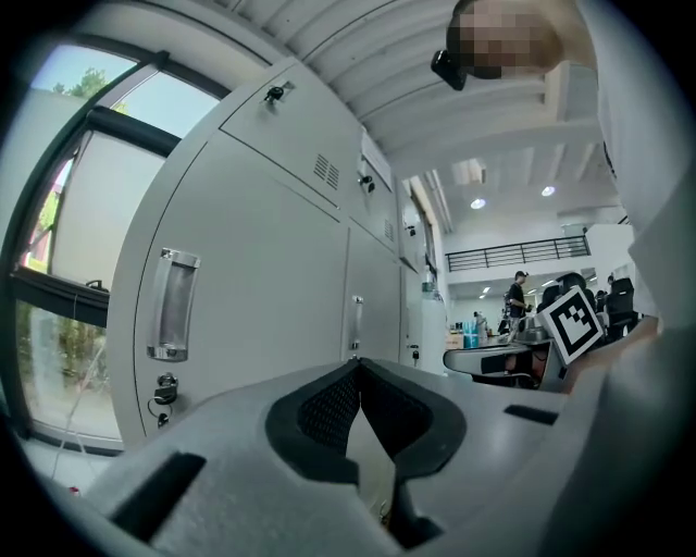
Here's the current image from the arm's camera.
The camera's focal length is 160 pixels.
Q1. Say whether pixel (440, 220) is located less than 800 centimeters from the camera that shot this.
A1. Yes.

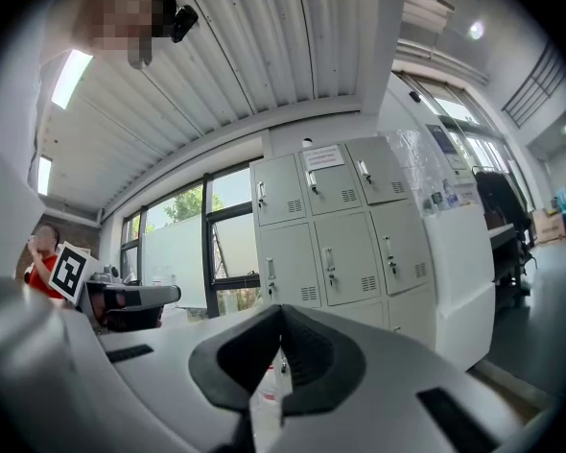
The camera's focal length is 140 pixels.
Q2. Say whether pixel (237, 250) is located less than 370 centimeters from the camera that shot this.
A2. Yes.

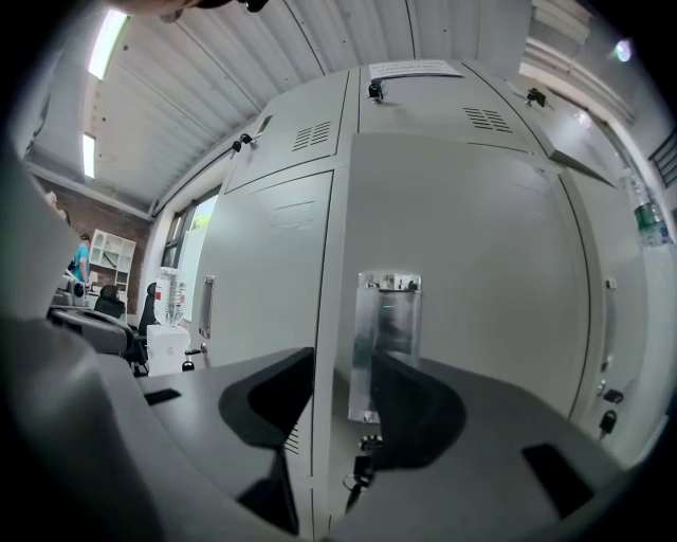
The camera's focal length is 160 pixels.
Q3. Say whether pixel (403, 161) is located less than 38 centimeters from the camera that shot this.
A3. Yes.

